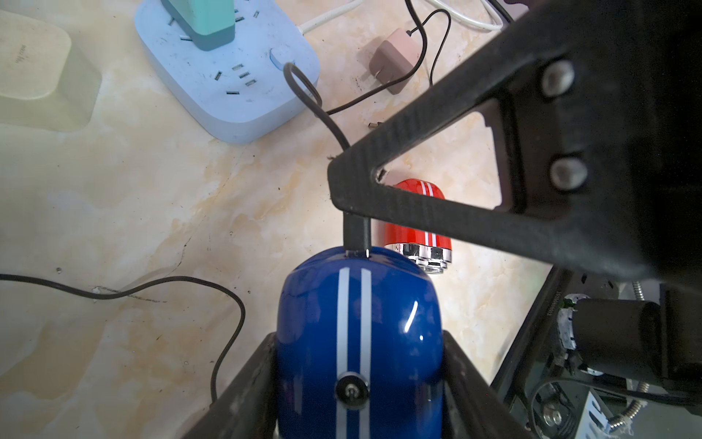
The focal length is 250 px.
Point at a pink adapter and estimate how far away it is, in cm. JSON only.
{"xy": [395, 61], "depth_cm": 23.0}
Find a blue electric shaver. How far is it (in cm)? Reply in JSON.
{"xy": [358, 322], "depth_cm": 7.1}
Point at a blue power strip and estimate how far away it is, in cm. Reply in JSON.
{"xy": [227, 75], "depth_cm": 16.0}
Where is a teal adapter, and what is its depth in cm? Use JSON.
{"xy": [201, 22], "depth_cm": 14.0}
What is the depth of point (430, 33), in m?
0.30
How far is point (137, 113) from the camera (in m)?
0.16
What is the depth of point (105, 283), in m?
0.14
